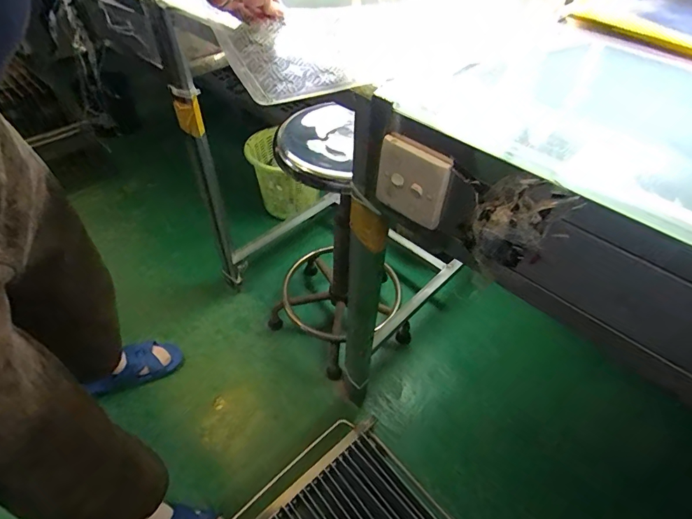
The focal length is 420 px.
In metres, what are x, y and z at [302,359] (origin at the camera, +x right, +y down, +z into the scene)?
(-0.117, 0.270, 1.136)

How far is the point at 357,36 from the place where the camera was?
1.095m

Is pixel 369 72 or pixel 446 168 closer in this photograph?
pixel 446 168

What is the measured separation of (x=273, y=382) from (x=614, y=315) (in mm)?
875

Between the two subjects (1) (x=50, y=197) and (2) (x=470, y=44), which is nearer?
(1) (x=50, y=197)

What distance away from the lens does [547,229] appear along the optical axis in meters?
0.397

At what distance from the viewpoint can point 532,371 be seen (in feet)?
3.621

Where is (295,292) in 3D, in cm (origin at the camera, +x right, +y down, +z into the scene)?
(-14.3, 9.2, 119.0)

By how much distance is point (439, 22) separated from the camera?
1.038 m

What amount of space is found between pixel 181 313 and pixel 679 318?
3.898 ft

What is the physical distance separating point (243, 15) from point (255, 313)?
31.75 inches

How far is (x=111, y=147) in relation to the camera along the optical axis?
1474mm

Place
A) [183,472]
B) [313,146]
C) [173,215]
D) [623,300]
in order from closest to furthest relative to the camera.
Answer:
[623,300]
[313,146]
[183,472]
[173,215]

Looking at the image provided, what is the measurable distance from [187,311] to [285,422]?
18.53 inches

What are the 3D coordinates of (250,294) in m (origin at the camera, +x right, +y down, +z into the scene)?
(-0.292, 0.106, 1.287)

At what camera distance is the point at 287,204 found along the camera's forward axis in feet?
4.926

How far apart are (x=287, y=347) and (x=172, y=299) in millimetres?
419

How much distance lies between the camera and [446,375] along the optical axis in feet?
3.826

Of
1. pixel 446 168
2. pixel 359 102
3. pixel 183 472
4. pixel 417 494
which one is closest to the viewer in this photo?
pixel 446 168

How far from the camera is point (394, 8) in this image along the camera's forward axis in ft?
3.501

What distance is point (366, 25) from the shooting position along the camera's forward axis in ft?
3.577

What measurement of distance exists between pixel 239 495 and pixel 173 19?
0.928m

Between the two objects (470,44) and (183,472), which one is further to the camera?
(470,44)
